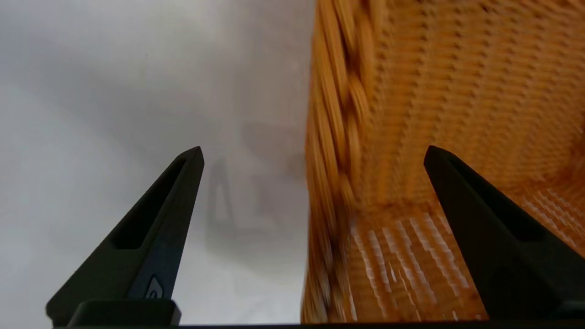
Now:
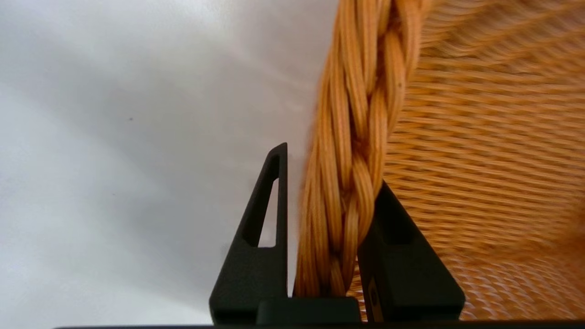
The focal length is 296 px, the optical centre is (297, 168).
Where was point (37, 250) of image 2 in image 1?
[57, 208]
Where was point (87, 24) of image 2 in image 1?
out of view
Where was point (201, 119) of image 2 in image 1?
[211, 82]
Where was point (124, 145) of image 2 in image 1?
[138, 106]
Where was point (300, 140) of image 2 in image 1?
[306, 105]
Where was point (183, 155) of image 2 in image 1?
[193, 118]
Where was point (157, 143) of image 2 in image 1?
[169, 105]
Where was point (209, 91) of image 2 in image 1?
[219, 54]
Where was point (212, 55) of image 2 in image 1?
[222, 18]
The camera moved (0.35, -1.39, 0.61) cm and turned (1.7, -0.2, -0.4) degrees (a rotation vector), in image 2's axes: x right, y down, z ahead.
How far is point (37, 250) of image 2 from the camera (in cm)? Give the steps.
In image 1: (57, 208)
Lens distortion: small
Without the rotation = (57, 208) rotated by (-1.7, 0.2, 0.4) degrees = (57, 215)
Disparity in y = 215 - 250 = -35 px
Pixels from centre = 215 - 168 = 47 px
Depth = (focal length · move down - pixels from centre · move ahead) / disparity = (296 · (-1.39) - 47 · 0.61) / (-35) = (-411.44 - 28.67) / (-35) = -440.11 / (-35) = 12.6 cm
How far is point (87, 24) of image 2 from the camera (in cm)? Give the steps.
In image 1: out of view, so can't triangulate
Depth by eye ≈ 10.4 cm
